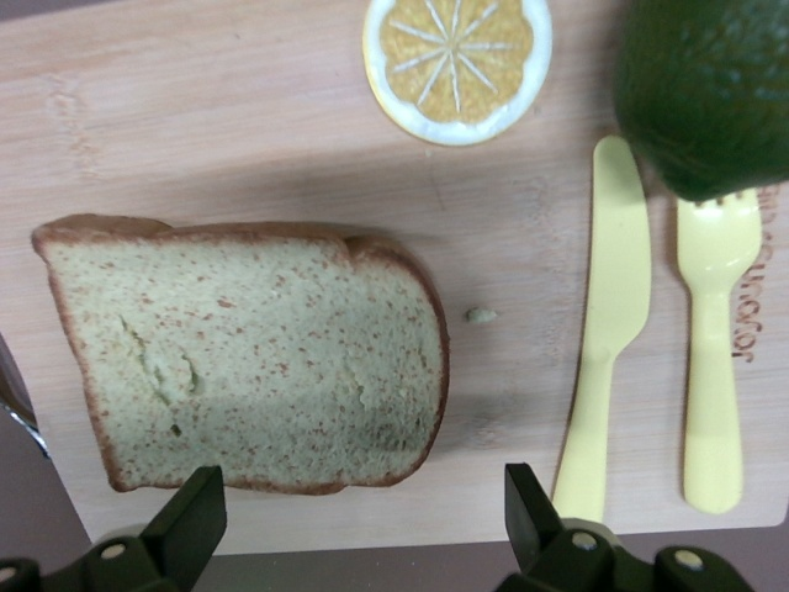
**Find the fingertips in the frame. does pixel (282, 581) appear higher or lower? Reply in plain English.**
Pixel (282, 581) is lower in the frame.

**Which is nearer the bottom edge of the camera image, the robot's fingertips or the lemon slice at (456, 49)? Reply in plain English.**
The robot's fingertips are closer to the bottom edge than the lemon slice at (456, 49).

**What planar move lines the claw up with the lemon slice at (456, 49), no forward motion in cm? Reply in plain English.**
2.9 centimetres right and 13.8 centimetres up in the end effector's frame.

